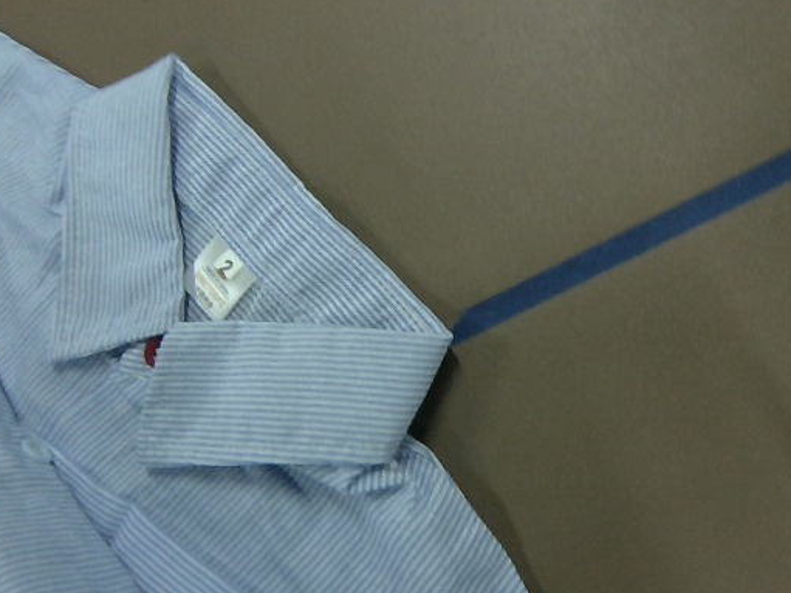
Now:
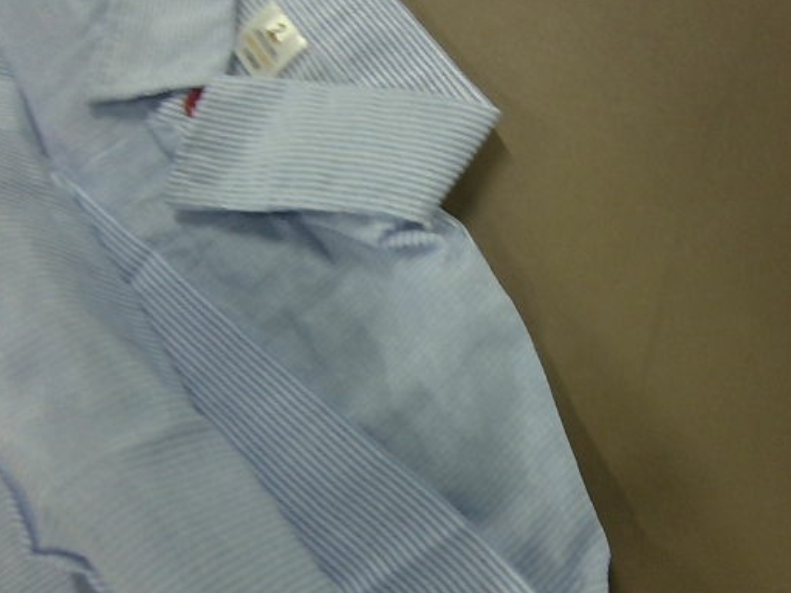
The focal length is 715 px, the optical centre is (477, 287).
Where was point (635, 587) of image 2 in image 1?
out of view
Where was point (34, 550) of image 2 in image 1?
out of view
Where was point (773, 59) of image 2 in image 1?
out of view
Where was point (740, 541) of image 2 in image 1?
out of view
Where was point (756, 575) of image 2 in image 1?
out of view
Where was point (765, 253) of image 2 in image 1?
out of view
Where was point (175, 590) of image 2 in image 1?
out of view
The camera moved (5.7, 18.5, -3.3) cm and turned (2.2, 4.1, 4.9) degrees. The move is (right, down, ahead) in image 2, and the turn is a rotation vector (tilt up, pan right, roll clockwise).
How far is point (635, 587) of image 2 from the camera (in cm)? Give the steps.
In image 1: out of view, so can't triangulate
Estimated depth ~ 21.6 cm
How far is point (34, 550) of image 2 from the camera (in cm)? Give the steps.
In image 1: out of view, so can't triangulate
Estimated depth ~ 21.1 cm
